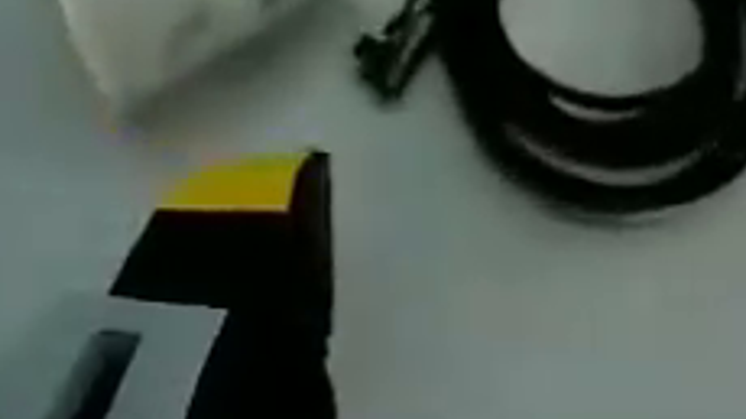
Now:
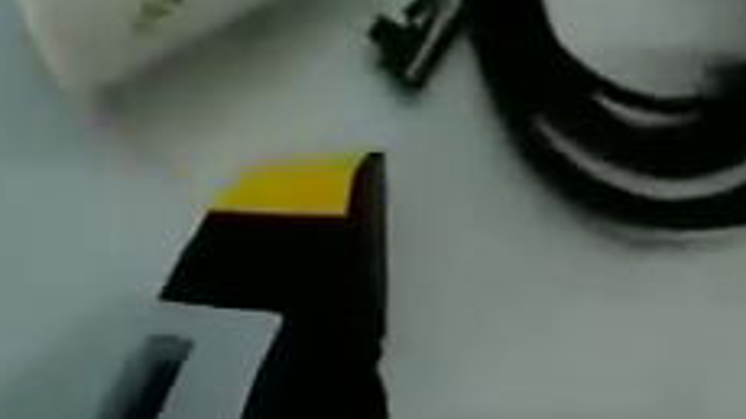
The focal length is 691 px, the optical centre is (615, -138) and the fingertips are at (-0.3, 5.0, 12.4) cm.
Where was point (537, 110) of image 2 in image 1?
[500, 112]
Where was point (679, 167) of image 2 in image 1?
[628, 158]
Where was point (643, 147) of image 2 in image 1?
[595, 141]
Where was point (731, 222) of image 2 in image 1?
[675, 203]
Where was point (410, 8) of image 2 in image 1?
[388, 27]
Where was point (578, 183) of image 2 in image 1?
[539, 174]
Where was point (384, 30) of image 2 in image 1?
[366, 47]
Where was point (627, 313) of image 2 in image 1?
[587, 288]
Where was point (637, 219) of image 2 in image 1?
[591, 205]
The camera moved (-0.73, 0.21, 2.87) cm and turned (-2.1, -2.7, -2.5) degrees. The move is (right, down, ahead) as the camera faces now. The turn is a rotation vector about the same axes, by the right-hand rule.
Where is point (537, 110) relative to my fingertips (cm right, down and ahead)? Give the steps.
In image 1: (500, 112)
Lens distortion: too large to triangulate
Estimated depth ≈ 15.2 cm
Right of the camera ≈ -1.8 cm
Down from the camera ≈ 5.8 cm
Offset = (right, down, depth) − fingertips = (-1.8, 5.8, 15.2) − (-0.3, 5.0, 12.4) = (-1.5, 0.8, 2.8) cm
If I closed now, would that point be between the fingertips? no
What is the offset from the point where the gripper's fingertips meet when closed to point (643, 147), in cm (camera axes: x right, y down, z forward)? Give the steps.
In image 1: (595, 141)
Lens distortion: large, but it has little effect on this depth
Corrected for the turn = (595, 141) rotated by (2.1, 2.7, 2.5) degrees = (616, 111)
Shift in y = 111 − 147 = -36 px
Pixels from centre = 111 − (-138) = 249 px
Depth = (focal length × move down − pixels from centre × move ahead) / shift = (691 × 0.21 − 249 × 2.87) / (-36) = (145.11 − 714.63) / (-36) = -569.52 / (-36) = 15.8 cm
Right of the camera ≈ 0.7 cm
Down from the camera ≈ 6.9 cm
Offset = (right, down, depth) − fingertips = (0.7, 6.9, 15.8) − (-0.3, 5.0, 12.4) = (1.0, 1.9, 3.4) cm
If I closed now, would that point be between the fingertips? no
